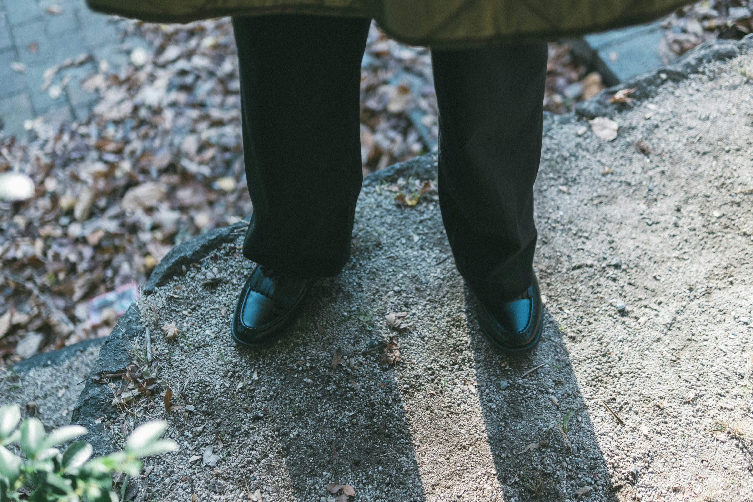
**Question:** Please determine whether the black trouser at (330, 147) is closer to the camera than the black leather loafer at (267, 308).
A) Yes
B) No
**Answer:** A

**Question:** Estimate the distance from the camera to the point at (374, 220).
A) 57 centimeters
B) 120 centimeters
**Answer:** B

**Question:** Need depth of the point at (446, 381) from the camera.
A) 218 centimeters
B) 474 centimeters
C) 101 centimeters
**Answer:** C

